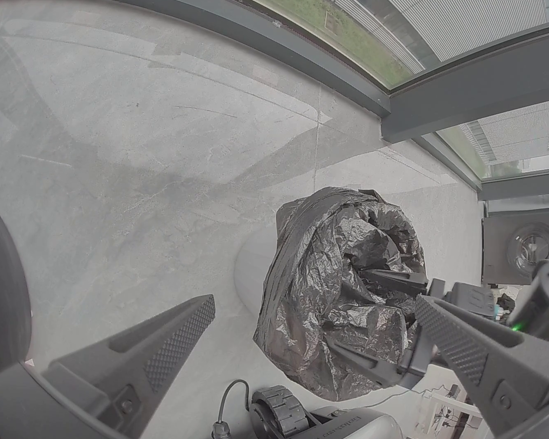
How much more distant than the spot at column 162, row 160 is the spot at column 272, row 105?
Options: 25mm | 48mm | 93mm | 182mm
93mm
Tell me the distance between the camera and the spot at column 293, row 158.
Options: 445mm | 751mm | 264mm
445mm
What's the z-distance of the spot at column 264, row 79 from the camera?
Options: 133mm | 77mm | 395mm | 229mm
395mm
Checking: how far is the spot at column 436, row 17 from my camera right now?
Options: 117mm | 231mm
231mm
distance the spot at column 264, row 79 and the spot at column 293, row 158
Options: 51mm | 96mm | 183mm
183mm
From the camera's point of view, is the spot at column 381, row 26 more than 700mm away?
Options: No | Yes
No
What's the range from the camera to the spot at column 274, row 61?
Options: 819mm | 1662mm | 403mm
403mm
